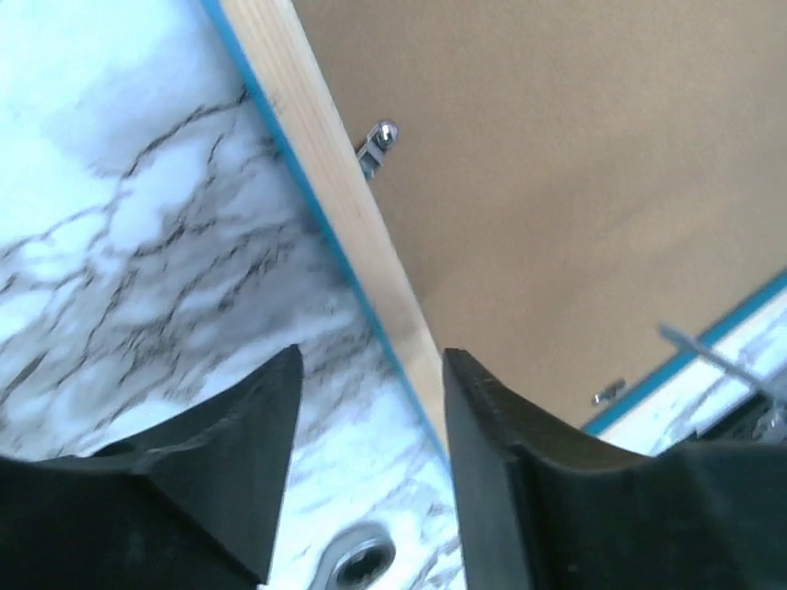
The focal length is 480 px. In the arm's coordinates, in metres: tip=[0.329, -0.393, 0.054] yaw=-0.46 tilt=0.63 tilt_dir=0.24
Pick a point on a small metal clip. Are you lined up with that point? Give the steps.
Small metal clip: at (384, 134)
Going straight down, the gripper lands at: (340, 321)
Error right in the picture ≈ 0.013 m
Error up in the picture ≈ 0.064 m
Picture right, in the arm's axes = (cos(yaw), sin(yaw)) = (cos(-0.46), sin(-0.46)) = (0.896, -0.444)
Picture up, in the arm's axes = (-sin(yaw), cos(yaw)) = (0.444, 0.896)
Move = error right · picture right + error up · picture up = 0.013 · (0.896, -0.444) + 0.064 · (0.444, 0.896) = (0.040, 0.052) m
New position = tip + move = (0.329, -0.393) + (0.040, 0.052) = (0.369, -0.341) m
Distance to move = √(0.040² + 0.052²) = 0.066 m
Lined up (within 0.02 m)? 0.066 ≥ 0.02, so no
